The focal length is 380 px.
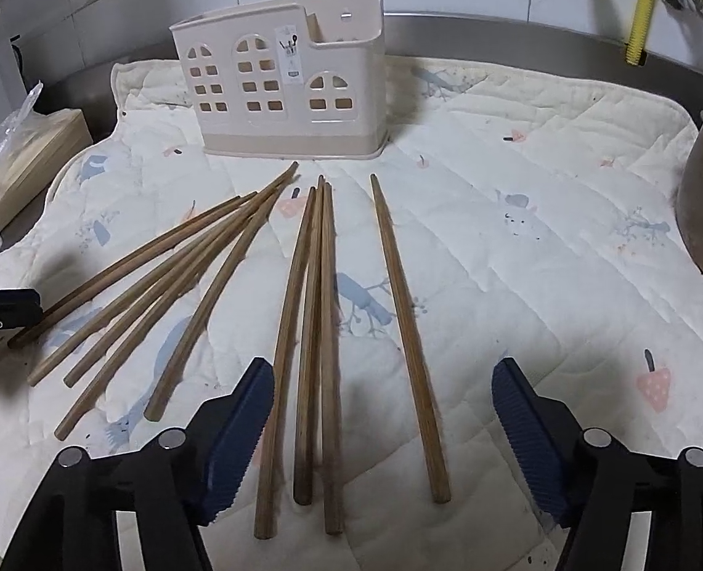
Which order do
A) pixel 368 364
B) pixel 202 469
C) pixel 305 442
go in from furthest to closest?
1. pixel 368 364
2. pixel 305 442
3. pixel 202 469

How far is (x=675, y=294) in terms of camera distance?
18.6 cm

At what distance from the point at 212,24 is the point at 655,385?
1.319 feet

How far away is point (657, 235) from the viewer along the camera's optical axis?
223 mm

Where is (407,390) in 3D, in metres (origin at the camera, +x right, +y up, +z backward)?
(0.026, -0.050, -0.174)

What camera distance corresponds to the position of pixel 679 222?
22.1 cm

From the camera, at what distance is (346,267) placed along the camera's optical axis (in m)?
0.233

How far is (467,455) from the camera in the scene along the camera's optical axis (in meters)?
0.148

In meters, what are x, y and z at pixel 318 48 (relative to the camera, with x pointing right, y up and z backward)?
(-0.028, 0.179, -0.248)

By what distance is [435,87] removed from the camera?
0.343 m

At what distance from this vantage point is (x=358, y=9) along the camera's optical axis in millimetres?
261

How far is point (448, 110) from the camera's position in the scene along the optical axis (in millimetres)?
350

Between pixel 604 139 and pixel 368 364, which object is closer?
pixel 368 364

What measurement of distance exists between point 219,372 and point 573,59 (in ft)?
1.357

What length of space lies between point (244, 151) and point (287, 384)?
0.820 feet

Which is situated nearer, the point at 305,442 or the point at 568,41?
the point at 305,442

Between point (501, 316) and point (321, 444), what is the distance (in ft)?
0.379

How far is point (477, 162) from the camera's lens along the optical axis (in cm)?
30.4

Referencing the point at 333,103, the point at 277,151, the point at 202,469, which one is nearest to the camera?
the point at 202,469

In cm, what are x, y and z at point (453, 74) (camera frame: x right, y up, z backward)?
(10.1, 21.3, -33.1)

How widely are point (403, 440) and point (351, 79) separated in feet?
0.838

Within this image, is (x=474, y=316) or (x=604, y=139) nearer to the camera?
(x=474, y=316)

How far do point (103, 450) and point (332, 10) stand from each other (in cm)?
36.5
